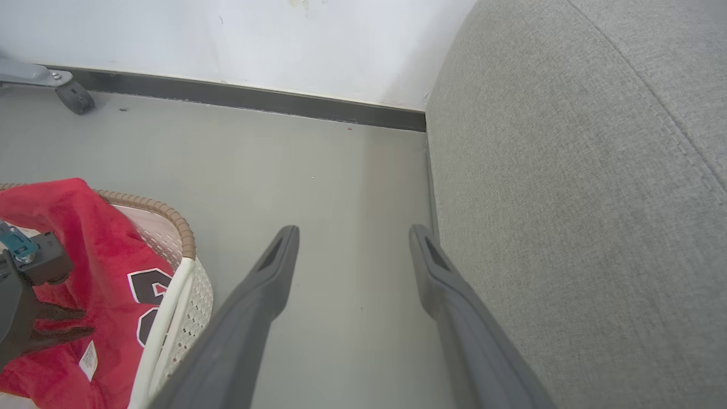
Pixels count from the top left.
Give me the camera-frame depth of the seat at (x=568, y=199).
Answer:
approx. 15.3 cm
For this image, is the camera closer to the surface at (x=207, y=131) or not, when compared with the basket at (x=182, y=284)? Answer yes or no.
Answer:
no
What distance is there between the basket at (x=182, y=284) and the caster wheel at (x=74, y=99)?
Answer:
approx. 52.5 cm
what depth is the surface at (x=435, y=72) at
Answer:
approx. 46.1 cm
